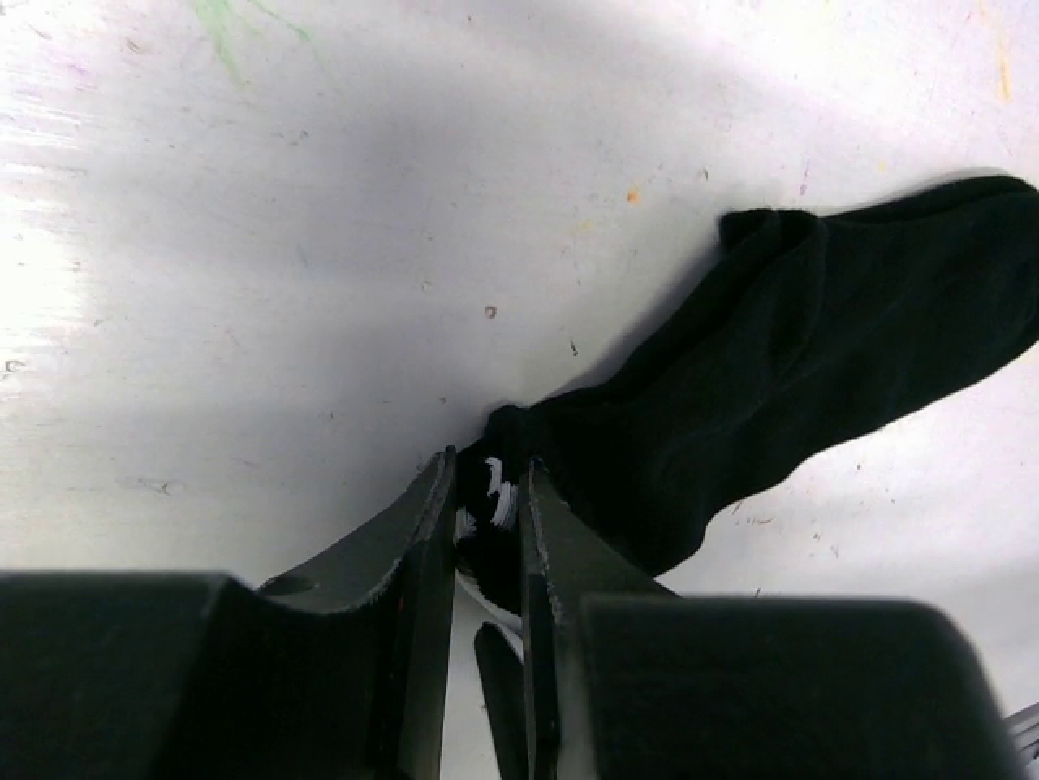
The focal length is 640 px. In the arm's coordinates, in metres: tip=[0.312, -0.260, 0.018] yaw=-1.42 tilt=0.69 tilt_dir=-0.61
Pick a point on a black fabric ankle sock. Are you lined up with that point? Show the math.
Black fabric ankle sock: at (828, 325)
Spot straight below the gripper: (490, 468)
Error right in the picture ≈ 0.113 m
Error up in the picture ≈ 0.019 m
Picture right, in the arm's axes = (cos(yaw), sin(yaw)) = (cos(-1.42), sin(-1.42)) = (0.150, -0.989)
Picture up, in the arm's axes = (-sin(yaw), cos(yaw)) = (0.989, 0.150)
Move = error right × picture right + error up × picture up = 0.113 × (0.150, -0.989) + 0.019 × (0.989, 0.150) = (0.036, -0.109) m
Target = tip + move = (0.312, -0.260) + (0.036, -0.109) = (0.348, -0.369) m
Distance to move = √(0.036² + (-0.109)²) = 0.115 m
Lined up (within 0.02 m)? 0.115 ≥ 0.02, so no
